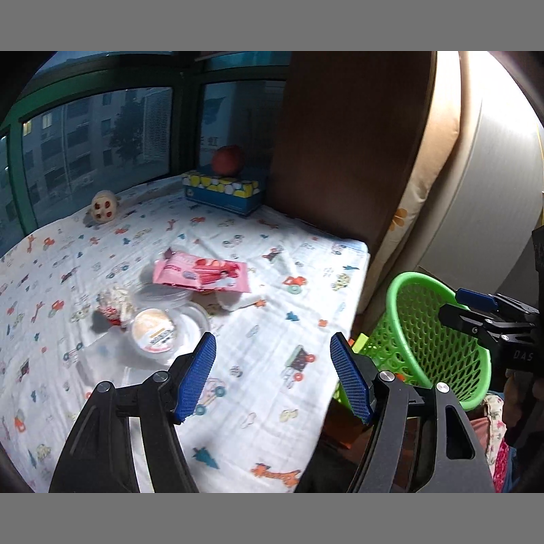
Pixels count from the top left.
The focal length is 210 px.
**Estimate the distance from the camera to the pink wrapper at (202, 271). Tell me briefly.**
Roughly 28.0 centimetres from the viewpoint.

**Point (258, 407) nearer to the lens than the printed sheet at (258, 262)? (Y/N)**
Y

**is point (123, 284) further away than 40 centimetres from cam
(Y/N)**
N

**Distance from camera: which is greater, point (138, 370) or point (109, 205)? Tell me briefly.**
Point (109, 205) is further.

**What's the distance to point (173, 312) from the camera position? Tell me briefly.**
It's about 23.8 centimetres away.

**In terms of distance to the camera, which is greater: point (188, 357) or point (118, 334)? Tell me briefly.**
Point (118, 334) sits farther back.

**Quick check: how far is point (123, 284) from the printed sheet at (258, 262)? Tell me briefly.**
Straight line: 24.6 centimetres.

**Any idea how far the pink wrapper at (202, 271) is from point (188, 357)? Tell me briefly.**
Around 20.5 centimetres.

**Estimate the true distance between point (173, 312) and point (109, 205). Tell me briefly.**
Straight line: 41.9 centimetres.

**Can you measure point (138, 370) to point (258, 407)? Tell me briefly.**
Roughly 13.9 centimetres in a straight line.

